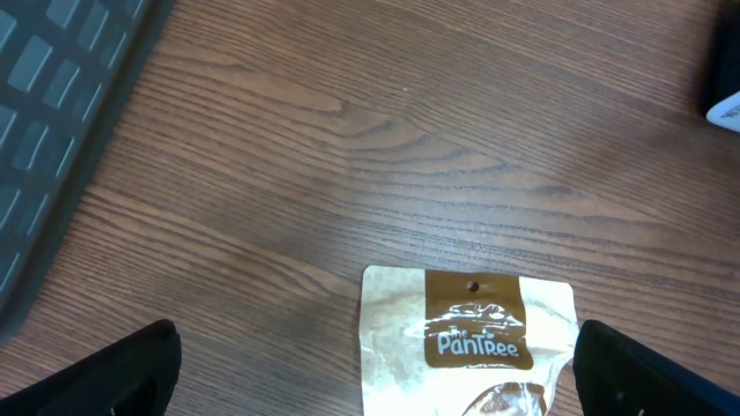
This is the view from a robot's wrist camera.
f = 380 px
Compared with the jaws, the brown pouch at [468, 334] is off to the right.
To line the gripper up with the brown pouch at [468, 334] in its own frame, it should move 6.5 centimetres right and 11.0 centimetres down.
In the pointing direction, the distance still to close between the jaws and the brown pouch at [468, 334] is 11.4 centimetres.
